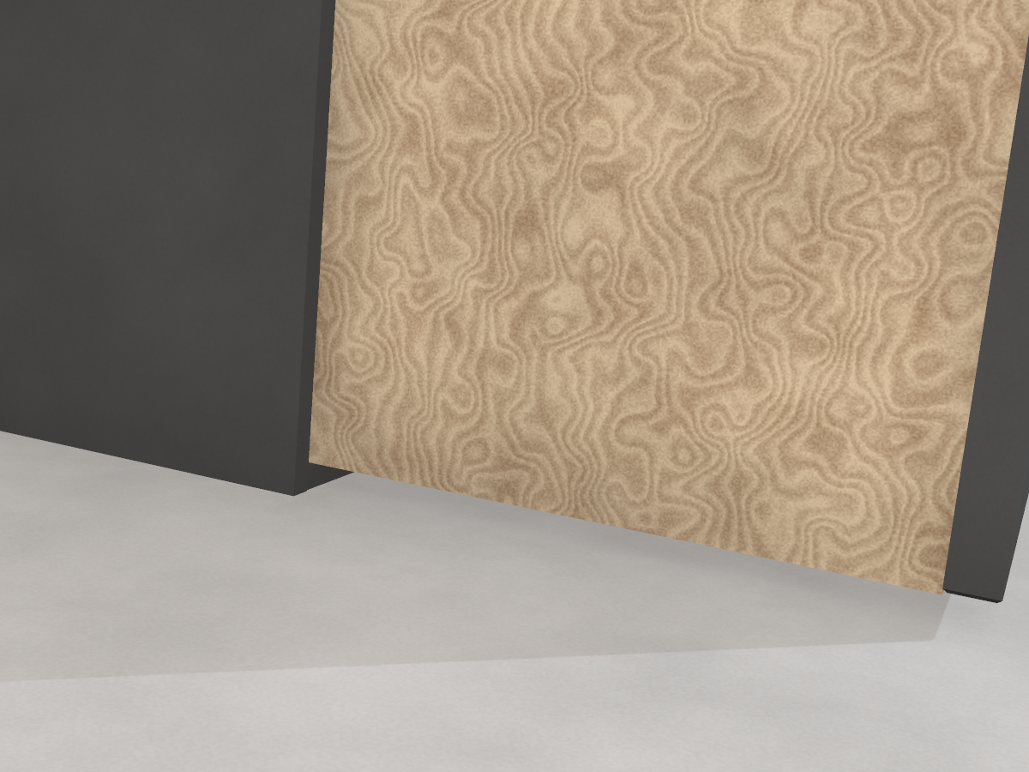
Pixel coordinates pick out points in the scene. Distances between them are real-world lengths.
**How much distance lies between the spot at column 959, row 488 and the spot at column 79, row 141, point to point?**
233 mm

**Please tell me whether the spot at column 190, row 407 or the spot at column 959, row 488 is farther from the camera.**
the spot at column 190, row 407

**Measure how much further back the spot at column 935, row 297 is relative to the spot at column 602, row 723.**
54 mm

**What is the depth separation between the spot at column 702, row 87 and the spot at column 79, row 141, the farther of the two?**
58 mm

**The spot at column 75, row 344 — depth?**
349 mm

